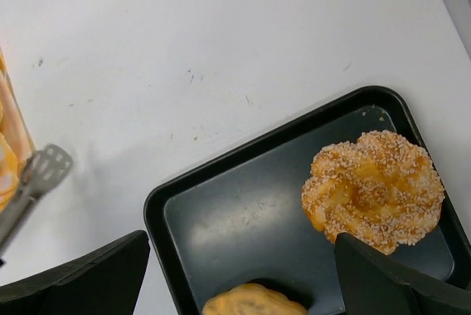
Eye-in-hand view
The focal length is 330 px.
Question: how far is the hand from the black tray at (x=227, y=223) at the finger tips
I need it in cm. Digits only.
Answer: 26.8

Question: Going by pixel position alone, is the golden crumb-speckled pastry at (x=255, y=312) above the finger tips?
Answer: no

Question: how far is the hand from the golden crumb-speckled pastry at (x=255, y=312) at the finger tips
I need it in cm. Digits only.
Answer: 24.5

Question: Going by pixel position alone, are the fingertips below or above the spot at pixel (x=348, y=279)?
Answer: above

